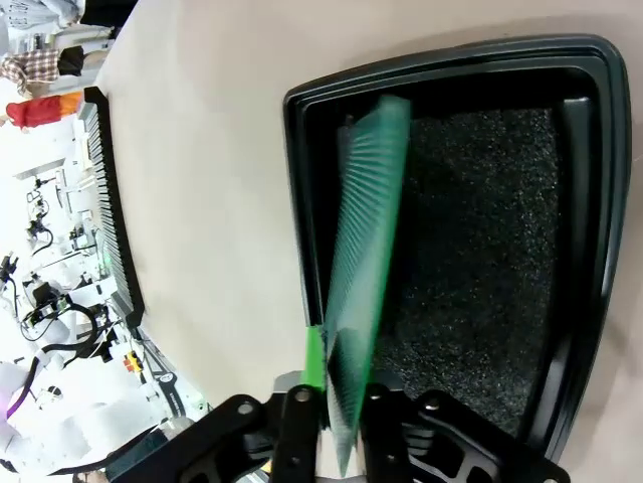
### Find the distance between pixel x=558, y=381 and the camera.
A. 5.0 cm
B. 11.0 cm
B

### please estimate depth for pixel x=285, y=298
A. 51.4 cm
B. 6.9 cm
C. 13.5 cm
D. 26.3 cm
D

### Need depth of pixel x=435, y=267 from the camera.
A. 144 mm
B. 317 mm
A

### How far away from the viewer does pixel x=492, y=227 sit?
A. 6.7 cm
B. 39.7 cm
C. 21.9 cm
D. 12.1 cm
D

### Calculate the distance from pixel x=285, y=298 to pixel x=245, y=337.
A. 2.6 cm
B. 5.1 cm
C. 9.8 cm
C

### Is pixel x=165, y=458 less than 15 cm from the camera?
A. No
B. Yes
B

